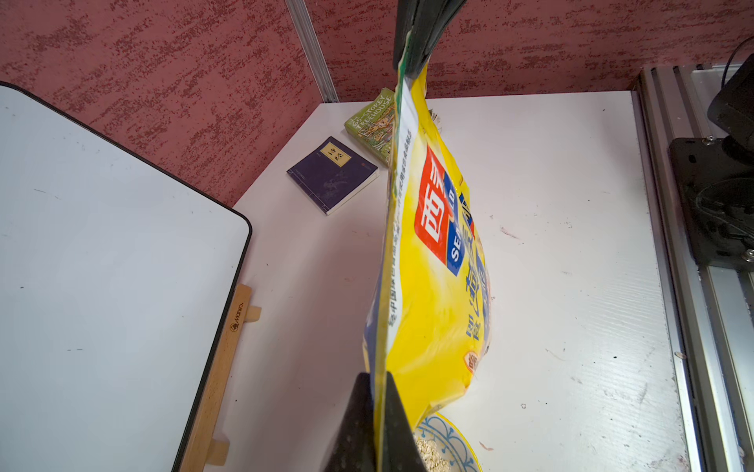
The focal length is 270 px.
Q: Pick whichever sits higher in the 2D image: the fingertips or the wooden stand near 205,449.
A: The fingertips.
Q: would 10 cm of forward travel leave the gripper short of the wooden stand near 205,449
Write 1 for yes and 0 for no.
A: 0
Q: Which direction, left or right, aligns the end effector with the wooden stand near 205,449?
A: Left.
